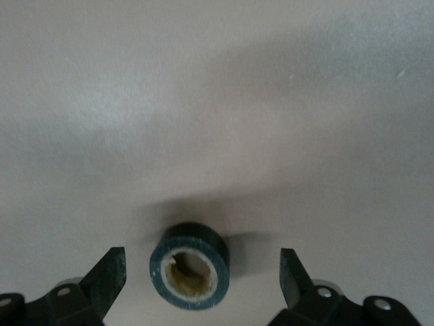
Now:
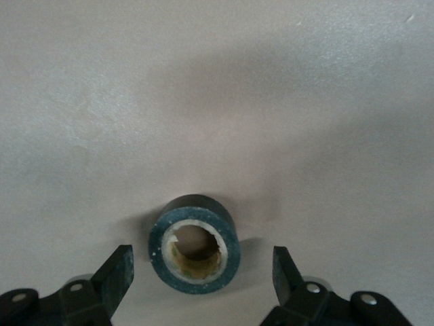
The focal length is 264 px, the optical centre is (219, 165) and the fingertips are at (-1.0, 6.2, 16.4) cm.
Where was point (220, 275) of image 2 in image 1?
[211, 295]
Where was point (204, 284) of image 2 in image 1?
[197, 302]
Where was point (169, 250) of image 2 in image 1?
[168, 271]
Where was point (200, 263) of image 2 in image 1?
[196, 281]
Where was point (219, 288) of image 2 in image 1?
[210, 306]
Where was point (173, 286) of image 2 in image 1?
[170, 301]
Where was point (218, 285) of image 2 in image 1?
[209, 304]
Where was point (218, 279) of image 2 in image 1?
[209, 299]
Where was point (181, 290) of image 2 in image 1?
[177, 305]
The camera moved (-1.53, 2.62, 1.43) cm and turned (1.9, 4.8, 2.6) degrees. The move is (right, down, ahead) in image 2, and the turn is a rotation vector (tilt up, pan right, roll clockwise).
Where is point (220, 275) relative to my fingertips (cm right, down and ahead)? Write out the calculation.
In image 1: (211, 295)
Lens distortion: small
Without the rotation = (211, 295) rotated by (-1.9, -4.8, -2.6) degrees = (195, 308)
Parallax in y = 308 - 275 = 33 px
Pixels from centre = 308 - 165 = 143 px
Depth = (focal length * move down - pixels from centre * move ahead) / parallax = (264 * 2.62 - 143 * 1.43) / 33 = (691.68 - 204.49) / 33 = 487.19 / 33 = 14.8 cm
Right of the camera = (x - centre x) * depth / focal length = (220 - 219) * 14.8 / 264 = 0.1 cm
Down from the camera = (y - centre y) * depth / focal length = (275 - 165) * 14.8 / 264 = 6.2 cm
From the fingertips = (right, down, depth) - fingertips = (0.1, 6.2, 14.8) - (-1.0, 6.2, 16.4) = (1.1, 0.0, -1.6) cm
Between the fingers? yes
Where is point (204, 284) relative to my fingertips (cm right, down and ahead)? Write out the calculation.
In image 1: (197, 302)
Lens distortion: small
Without the rotation = (197, 302) rotated by (-1.9, -4.8, -2.6) degrees = (181, 316)
Parallax in y = 316 - 284 = 32 px
Pixels from centre = 316 - 165 = 151 px
Depth = (focal length * move down - pixels from centre * move ahead) / parallax = (264 * 2.62 - 151 * 1.43) / 32 = (691.68 - 215.93) / 32 = 475.75 / 32 = 14.9 cm
Right of the camera = (x - centre x) * depth / focal length = (204 - 219) * 14.9 / 264 = -0.8 cm
Down from the camera = (y - centre y) * depth / focal length = (284 - 165) * 14.9 / 264 = 6.7 cm
From the fingertips = (right, down, depth) - fingertips = (-0.8, 6.7, 14.9) - (-1.0, 6.2, 16.4) = (0.2, 0.5, -1.5) cm
Between the fingers? yes
